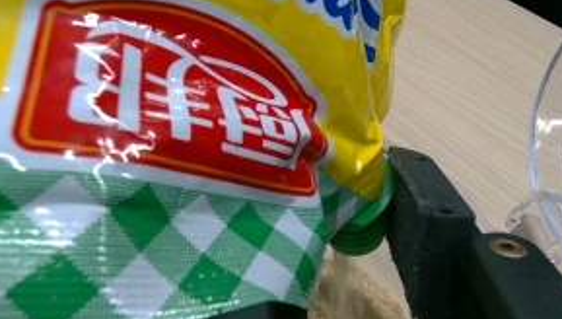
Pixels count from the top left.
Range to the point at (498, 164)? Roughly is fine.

28 centimeters or so.

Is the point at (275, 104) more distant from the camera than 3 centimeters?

Yes

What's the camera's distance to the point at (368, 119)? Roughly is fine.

Approximately 8 centimeters.

